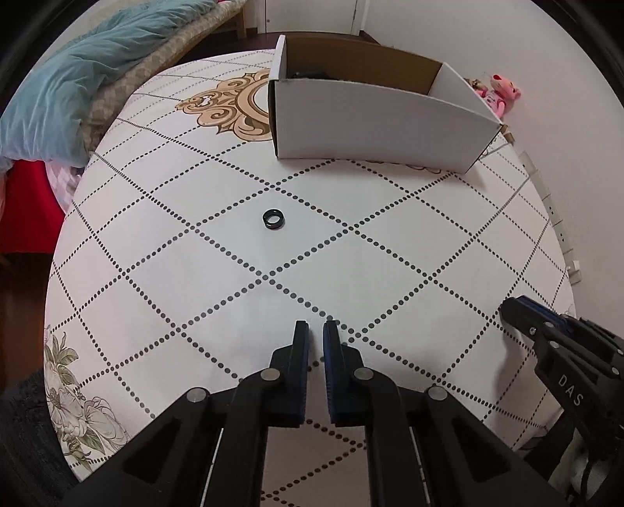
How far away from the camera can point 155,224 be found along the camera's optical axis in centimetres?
14.5

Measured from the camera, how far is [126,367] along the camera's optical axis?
0.354 ft

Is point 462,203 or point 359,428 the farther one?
point 462,203

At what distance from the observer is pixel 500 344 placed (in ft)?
0.433

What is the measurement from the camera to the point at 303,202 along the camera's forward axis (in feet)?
0.520

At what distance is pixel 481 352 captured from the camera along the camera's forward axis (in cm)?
13.0

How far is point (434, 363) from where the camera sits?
0.126 metres

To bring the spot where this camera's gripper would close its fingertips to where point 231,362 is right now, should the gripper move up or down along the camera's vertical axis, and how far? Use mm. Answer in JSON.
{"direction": "down", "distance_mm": 19}

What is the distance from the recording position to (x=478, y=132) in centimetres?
13.5

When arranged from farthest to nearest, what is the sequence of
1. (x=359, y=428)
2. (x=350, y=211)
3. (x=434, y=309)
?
(x=350, y=211)
(x=434, y=309)
(x=359, y=428)

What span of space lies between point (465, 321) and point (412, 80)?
251 millimetres

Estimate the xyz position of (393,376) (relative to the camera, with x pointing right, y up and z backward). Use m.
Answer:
(0.046, -0.065, -0.123)

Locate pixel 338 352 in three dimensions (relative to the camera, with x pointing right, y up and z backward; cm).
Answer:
(1.0, -3.4, -8.8)

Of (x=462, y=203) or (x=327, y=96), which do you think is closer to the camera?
(x=327, y=96)

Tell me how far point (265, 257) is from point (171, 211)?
8.2 cm

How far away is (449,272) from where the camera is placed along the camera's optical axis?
149mm

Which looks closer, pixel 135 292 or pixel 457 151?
pixel 135 292

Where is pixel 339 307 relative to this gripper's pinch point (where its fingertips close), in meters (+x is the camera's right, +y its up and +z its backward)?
(0.015, 0.010, -0.005)

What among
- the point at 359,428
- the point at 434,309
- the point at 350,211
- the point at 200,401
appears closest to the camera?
the point at 200,401

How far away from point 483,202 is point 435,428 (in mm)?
209

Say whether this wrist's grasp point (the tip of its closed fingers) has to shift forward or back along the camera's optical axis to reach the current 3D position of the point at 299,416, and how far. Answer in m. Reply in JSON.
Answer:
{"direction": "back", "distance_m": 0.071}

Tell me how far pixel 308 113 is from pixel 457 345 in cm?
17.9

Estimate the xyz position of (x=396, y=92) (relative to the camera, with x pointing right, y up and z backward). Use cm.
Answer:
(5.1, 10.7, -11.4)

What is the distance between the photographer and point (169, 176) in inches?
6.33

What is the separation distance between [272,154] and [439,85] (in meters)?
0.205

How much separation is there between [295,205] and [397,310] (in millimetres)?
94

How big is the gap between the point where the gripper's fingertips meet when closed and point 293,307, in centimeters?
1.6
